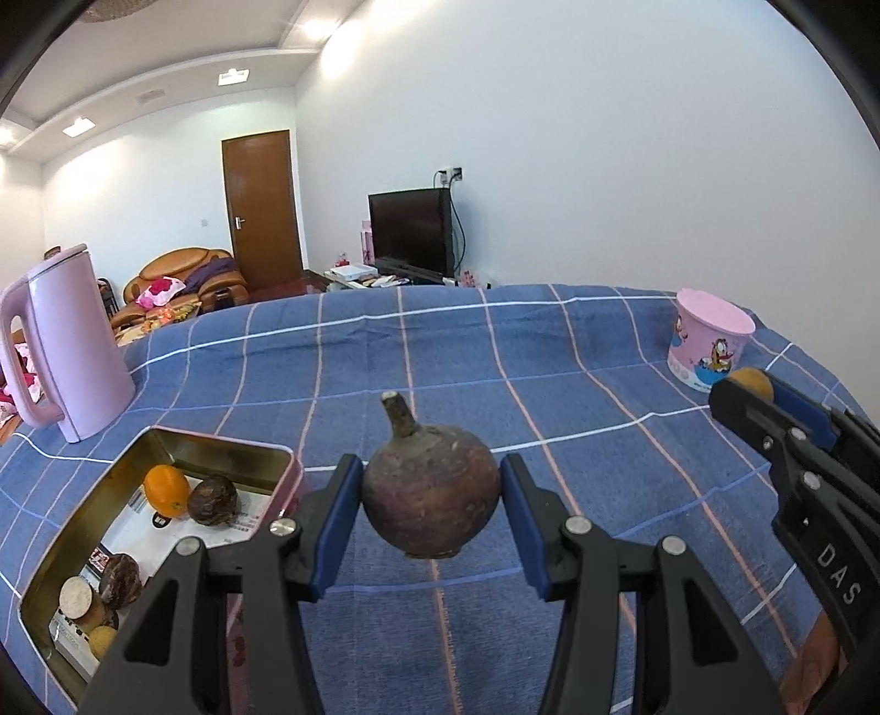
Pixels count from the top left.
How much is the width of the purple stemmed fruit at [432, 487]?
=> About 4.3 cm
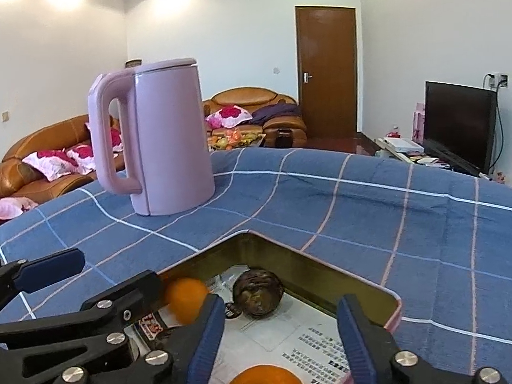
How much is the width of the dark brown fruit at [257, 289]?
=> About 3.7 cm
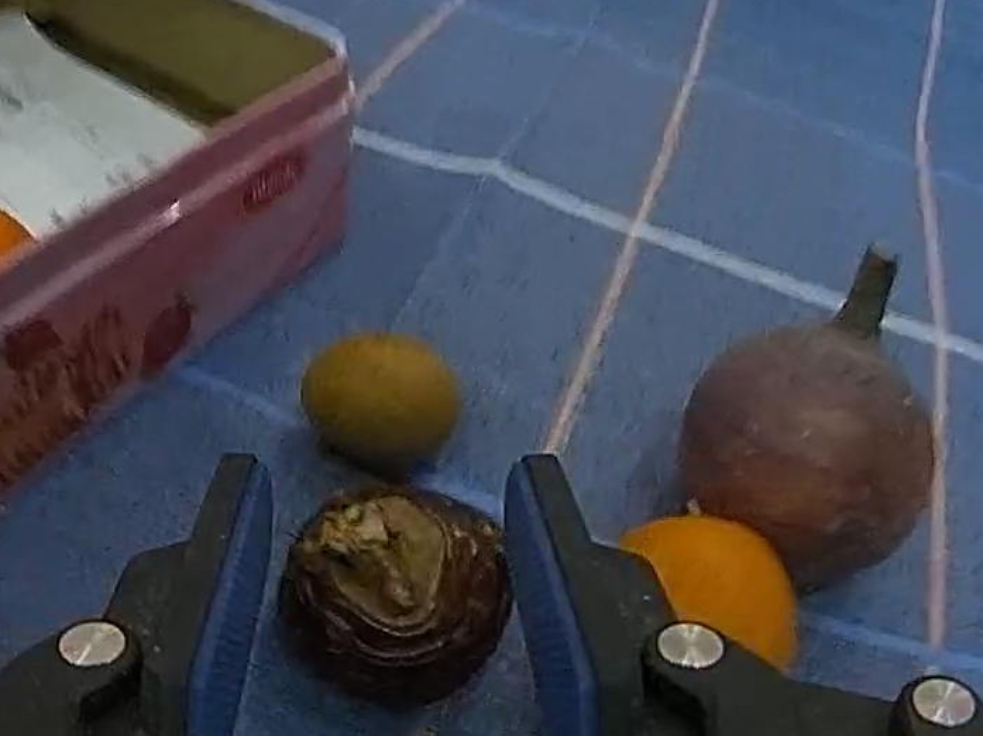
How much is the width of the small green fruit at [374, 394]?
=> About 2.8 cm
